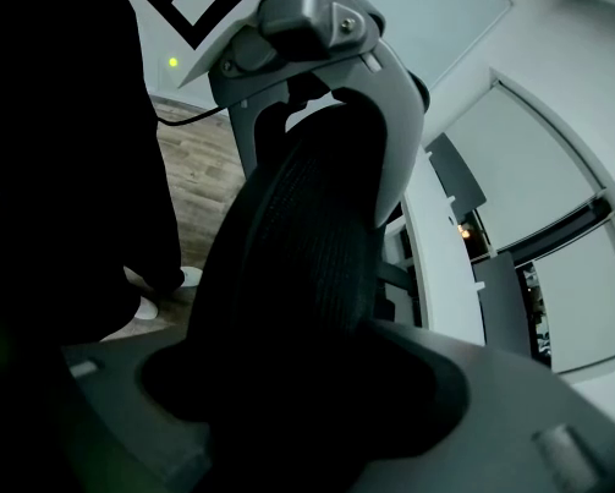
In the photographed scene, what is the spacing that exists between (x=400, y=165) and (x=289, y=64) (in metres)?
0.076

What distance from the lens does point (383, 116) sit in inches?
2.81

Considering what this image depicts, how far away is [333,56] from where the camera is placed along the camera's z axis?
54 mm

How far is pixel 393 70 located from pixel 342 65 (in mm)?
22

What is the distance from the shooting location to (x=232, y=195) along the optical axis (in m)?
1.231

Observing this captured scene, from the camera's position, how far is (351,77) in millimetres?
61

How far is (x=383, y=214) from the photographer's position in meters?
0.113

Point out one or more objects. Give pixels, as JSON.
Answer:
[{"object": "white table", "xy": [448, 258]}]

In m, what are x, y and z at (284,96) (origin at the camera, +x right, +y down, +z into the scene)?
(-0.012, -0.080, 0.079)

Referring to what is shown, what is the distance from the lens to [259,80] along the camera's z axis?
0.072m

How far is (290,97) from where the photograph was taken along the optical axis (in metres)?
0.082

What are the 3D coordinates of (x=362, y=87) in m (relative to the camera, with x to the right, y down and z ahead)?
(0.025, -0.070, 0.063)

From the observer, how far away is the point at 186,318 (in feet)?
2.937
